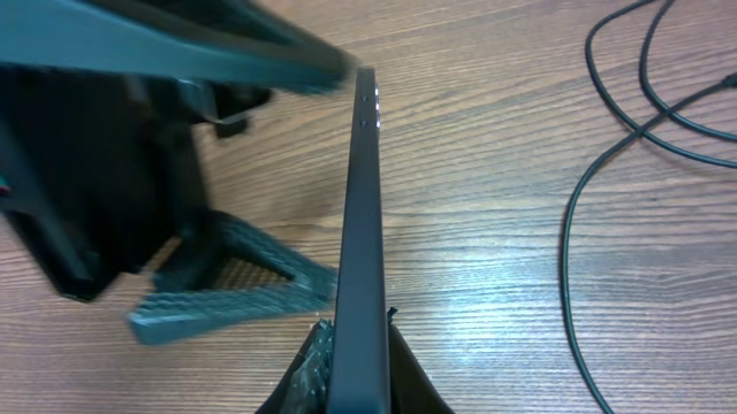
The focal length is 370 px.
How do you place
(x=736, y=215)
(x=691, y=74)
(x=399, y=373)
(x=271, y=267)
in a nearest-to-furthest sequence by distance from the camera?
(x=399, y=373), (x=271, y=267), (x=736, y=215), (x=691, y=74)

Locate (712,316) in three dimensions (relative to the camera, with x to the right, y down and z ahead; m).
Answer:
(0.227, 0.073, 0.242)

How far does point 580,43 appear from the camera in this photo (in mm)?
354

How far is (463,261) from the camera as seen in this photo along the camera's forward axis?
0.292 meters

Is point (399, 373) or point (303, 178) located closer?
point (399, 373)

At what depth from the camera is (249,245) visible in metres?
0.170

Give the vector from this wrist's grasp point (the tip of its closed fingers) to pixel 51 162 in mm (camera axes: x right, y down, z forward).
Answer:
(-90, -47, 11)

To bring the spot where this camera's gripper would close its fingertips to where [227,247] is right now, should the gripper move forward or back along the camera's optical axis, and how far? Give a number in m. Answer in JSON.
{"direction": "forward", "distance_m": 0.080}

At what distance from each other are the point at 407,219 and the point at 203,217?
178 millimetres

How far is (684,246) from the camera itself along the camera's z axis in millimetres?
262

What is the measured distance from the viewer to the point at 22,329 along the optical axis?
360 mm

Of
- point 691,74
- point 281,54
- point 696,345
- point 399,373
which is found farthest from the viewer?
point 691,74

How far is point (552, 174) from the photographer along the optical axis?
1.005ft

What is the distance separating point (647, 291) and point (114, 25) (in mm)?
321

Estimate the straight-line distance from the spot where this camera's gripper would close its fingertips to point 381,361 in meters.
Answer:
0.036

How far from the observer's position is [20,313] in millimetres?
369

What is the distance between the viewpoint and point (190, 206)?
17.1 cm

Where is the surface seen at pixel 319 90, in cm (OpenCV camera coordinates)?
(-1.2, -3.0, 9.6)

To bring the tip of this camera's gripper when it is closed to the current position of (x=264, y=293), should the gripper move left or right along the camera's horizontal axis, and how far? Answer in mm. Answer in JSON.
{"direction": "left", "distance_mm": 40}

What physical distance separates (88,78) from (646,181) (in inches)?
13.80

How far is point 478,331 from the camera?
26.9 centimetres

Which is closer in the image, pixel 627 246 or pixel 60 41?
pixel 60 41

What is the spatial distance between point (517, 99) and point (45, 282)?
50.1 cm

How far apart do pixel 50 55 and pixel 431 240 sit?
0.264 metres

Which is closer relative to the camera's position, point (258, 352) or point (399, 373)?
point (399, 373)

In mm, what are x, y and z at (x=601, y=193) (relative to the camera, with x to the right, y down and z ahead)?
(185, -9, 291)

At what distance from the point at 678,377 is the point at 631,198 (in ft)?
0.411
